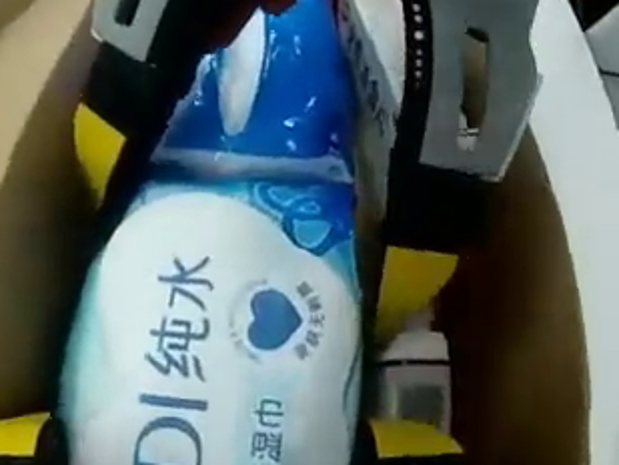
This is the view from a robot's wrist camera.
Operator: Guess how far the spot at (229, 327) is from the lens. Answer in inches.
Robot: 4.0in
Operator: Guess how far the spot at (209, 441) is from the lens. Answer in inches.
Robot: 3.4in
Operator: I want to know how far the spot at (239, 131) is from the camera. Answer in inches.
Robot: 5.7in
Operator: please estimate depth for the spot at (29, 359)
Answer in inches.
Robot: 3.8in
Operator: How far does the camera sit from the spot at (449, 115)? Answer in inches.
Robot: 3.5in
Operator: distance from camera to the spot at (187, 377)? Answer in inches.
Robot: 3.7in
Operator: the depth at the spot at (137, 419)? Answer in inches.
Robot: 3.5in
